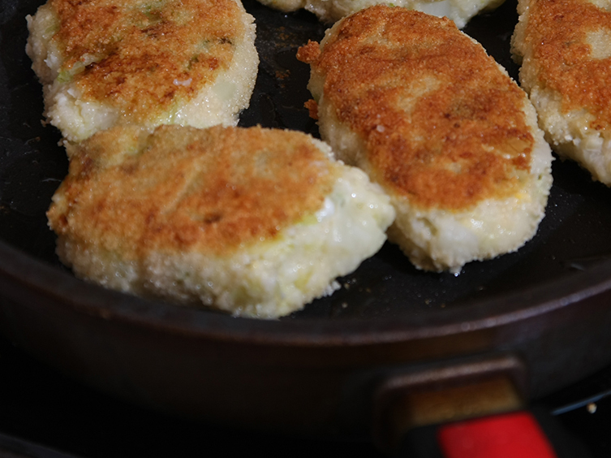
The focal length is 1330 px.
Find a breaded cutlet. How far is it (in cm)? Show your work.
Pixel: (217, 215)
Endpoints: (50, 207), (386, 227)
Size in pixels = √((386 − 50)² + (227 − 207)²) = 337 px
Real size ≈ 9.7 cm
Distance = focal length × real size ÷ size in pixels = 1330 × 9.7 ÷ 337 = 38.3 cm
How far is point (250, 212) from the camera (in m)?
0.378
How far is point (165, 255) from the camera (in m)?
0.376
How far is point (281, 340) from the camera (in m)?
0.324
